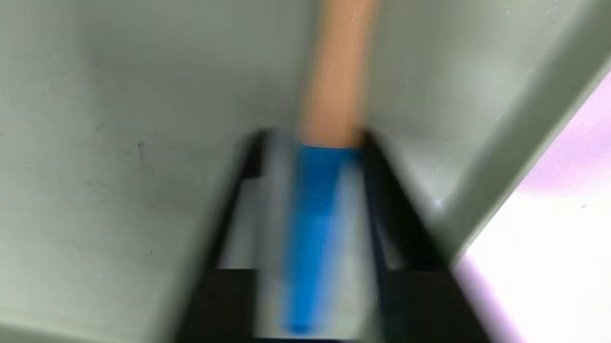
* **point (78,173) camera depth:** 4.9 inches
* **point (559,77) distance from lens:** 4.5 inches
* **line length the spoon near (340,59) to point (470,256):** 3.7 inches
